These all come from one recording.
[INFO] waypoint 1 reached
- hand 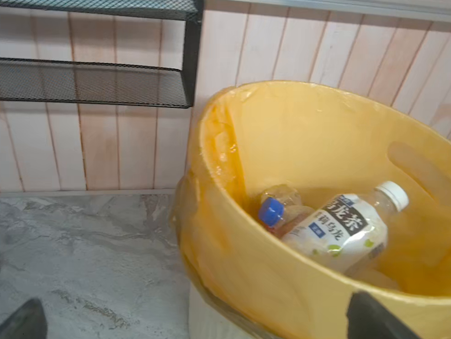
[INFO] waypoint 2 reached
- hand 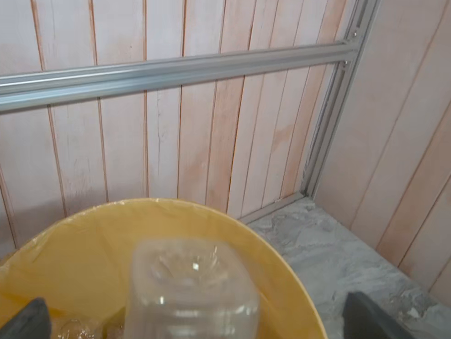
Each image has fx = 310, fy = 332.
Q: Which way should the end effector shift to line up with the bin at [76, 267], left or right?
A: left
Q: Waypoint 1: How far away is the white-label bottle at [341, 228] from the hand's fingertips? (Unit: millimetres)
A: 247
